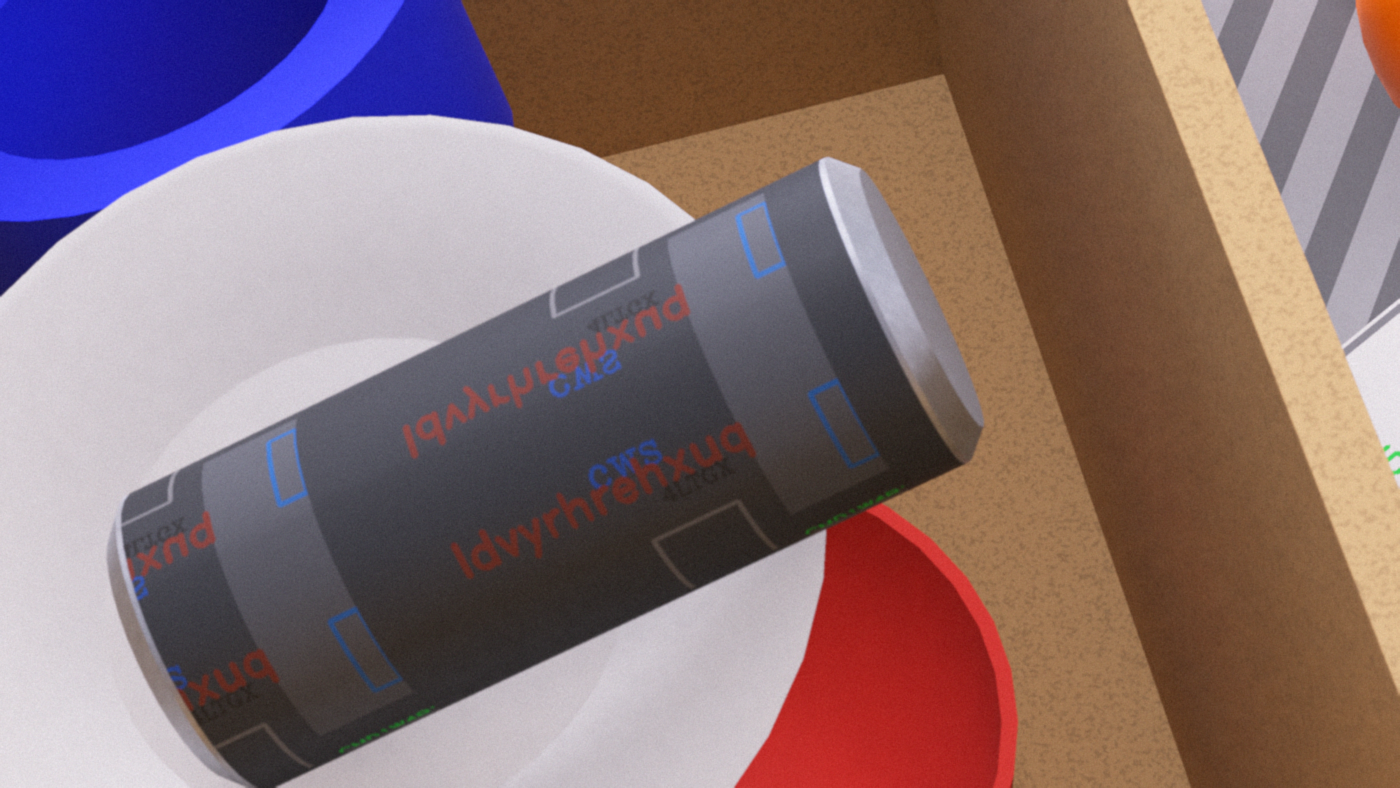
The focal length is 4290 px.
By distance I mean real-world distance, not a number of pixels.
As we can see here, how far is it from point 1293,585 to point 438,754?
14.6cm

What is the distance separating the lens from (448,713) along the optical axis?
0.710 m

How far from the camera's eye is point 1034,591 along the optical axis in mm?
874

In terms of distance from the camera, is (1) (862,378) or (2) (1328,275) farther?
(2) (1328,275)

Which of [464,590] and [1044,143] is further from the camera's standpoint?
[1044,143]

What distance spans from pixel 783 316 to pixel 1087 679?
22.8 centimetres

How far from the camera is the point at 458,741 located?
70.7 cm

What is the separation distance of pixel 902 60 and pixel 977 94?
5.2cm

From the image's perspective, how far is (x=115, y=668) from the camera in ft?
2.375

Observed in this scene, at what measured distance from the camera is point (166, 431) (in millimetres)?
741

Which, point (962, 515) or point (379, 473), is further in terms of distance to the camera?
point (962, 515)

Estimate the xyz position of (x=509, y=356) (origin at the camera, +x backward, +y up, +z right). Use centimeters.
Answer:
(-66.6, 0.6, -3.0)

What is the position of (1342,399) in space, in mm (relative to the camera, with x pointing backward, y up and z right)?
(-622, -1, 93)

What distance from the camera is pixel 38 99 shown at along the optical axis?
823 millimetres

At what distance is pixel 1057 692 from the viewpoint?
2.816ft

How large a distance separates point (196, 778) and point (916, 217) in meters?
0.283

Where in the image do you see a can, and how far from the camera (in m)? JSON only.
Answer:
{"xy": [542, 478], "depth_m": 0.658}

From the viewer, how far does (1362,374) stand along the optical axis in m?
0.868
